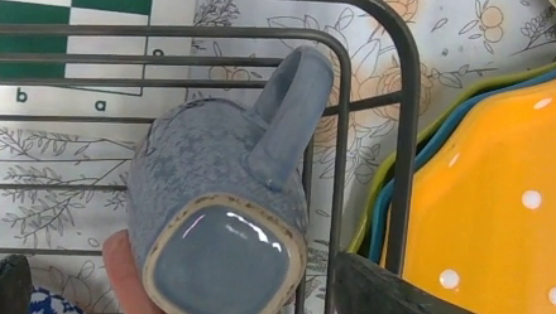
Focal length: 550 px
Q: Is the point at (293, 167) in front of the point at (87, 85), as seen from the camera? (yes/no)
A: yes
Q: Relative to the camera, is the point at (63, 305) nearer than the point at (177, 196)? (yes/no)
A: no
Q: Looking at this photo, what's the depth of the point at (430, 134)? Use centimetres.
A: 25.2 centimetres
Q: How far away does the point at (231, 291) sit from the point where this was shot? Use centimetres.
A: 15.5 centimetres
